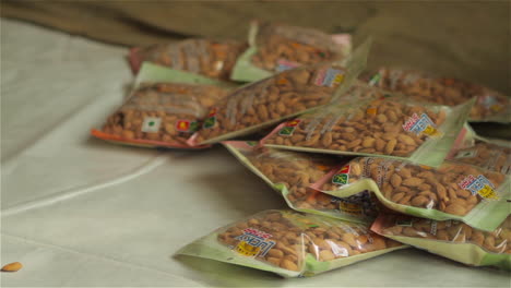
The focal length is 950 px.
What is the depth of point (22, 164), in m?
1.21
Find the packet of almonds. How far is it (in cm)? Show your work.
Position in the image: (290, 243)
Endpoints: (177, 252), (404, 246)
Apparent size = √((404 − 177)² + (252 − 246)²) = 227 px
Real size ≈ 23.5 cm
Depth = focal length × real size ÷ apparent size = 950 × 23.5 ÷ 227 = 98.3 cm
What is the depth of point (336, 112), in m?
1.13
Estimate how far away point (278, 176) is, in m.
1.08
